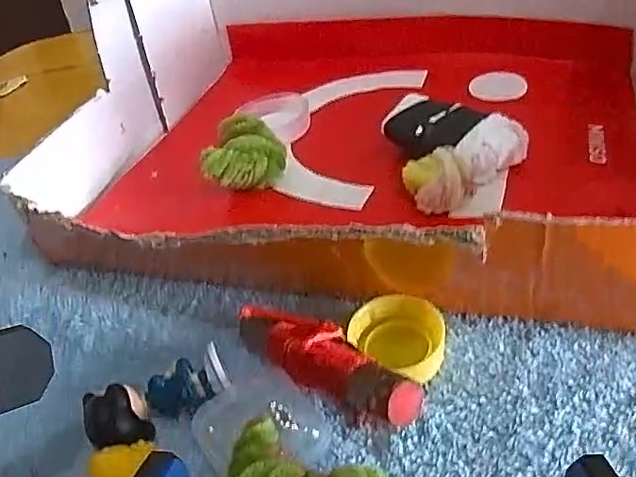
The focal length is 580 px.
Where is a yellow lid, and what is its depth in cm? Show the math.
Location: (395, 330)
Edges: (360, 308), (443, 354)
Apparent size = sqrt((443 - 360)^2 + (354 - 308)^2) = 95 px
Real size: about 3.1 cm
Depth = focal length * real size / apparent size = 580 * 3.1 / 95 = 18.9 cm
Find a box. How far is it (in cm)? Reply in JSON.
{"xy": [359, 6], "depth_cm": 32.1}
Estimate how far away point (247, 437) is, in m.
0.145
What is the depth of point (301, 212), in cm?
23.7
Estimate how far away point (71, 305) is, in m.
0.215
